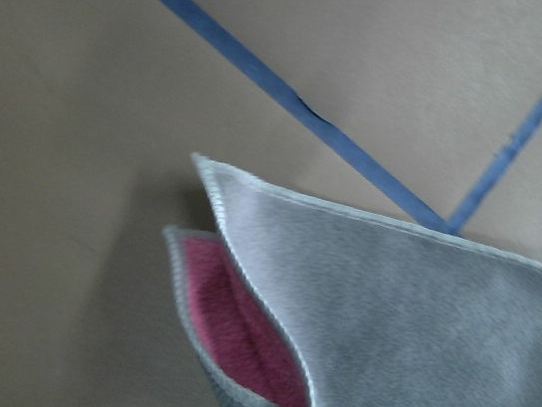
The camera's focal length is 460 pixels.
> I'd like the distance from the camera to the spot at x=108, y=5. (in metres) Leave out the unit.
0.205
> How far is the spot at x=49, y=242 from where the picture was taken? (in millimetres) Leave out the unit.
213
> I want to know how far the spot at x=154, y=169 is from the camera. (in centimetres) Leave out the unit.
21.7
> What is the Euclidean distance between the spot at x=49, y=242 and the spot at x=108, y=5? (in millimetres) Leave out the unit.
110
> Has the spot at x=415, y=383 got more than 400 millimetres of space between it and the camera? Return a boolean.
False
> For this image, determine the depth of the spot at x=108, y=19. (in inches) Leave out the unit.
8.1
